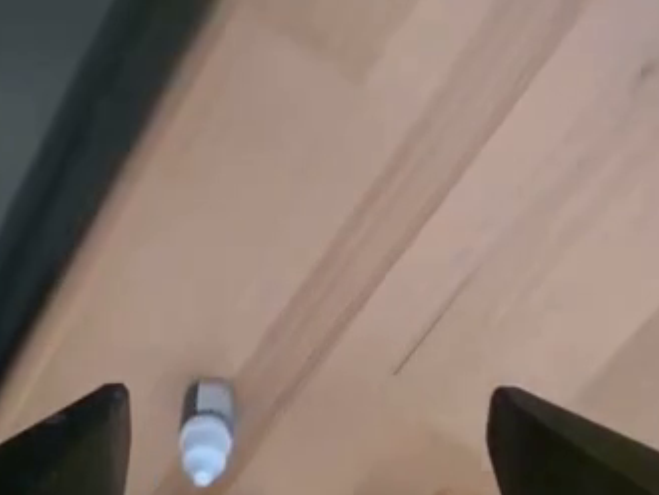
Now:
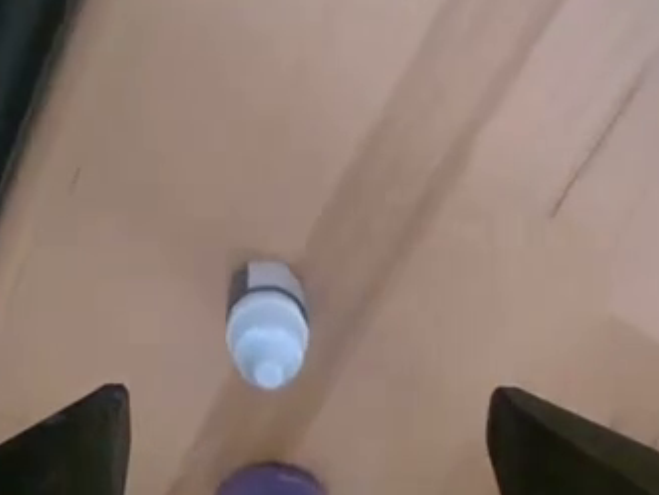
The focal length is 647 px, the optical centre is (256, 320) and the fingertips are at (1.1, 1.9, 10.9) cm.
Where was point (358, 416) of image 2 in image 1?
[266, 481]
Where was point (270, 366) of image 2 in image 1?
[203, 473]
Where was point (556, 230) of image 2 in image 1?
[398, 382]
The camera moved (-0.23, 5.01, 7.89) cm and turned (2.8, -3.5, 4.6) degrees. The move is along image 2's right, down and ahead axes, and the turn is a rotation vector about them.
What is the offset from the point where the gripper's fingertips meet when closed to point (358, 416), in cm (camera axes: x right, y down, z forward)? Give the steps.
Match in image 1: (266, 481)
Lens distortion: small
Without the rotation = (266, 481) rotated by (-2.8, 3.5, -4.6) degrees = (320, 513)
Parallax in y = 513 - 416 = 97 px
Pixels from centre = 513 - 320 = 193 px
Depth = (focal length × move down - pixels from centre × move ahead) / parallax = (647 × 5.01 - 193 × 7.89) / 97 = (3241.47 - 1522.77) / 97 = 1718.7 / 97 = 17.7 cm
Right of the camera = (x - centre x) × depth / focal length = (358 - 256) × 17.7 / 647 = 2.8 cm
Down from the camera = (y - centre y) × depth / focal length = (416 - 320) × 17.7 / 647 = 2.6 cm
Offset = (right, down, depth) - fingertips = (2.8, 2.6, 17.7) - (1.1, 1.9, 10.9) = (1.7, 0.7, 6.8) cm
Would the fingertips close on that exact spot? no
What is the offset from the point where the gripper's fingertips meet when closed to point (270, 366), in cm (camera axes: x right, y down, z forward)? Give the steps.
Match in image 1: (203, 473)
Lens distortion: small
Without the rotation = (203, 473) rotated by (-2.8, 3.5, -4.6) degrees = (256, 509)
Parallax in y = 509 - 366 = 143 px
Pixels from centre = 509 - 320 = 189 px
Depth = (focal length × move down - pixels from centre × move ahead) / parallax = (647 × 5.01 - 189 × 7.89) / 143 = (3241.47 - 1491.21) / 143 = 1750.26 / 143 = 12.2 cm
Right of the camera = (x - centre x) × depth / focal length = (270 - 256) × 12.2 / 647 = 0.3 cm
Down from the camera = (y - centre y) × depth / focal length = (366 - 320) × 12.2 / 647 = 0.9 cm
Offset = (right, down, depth) - fingertips = (0.3, 0.9, 12.2) - (1.1, 1.9, 10.9) = (-0.8, -1.0, 1.3) cm
Would the fingertips close on that exact spot? no
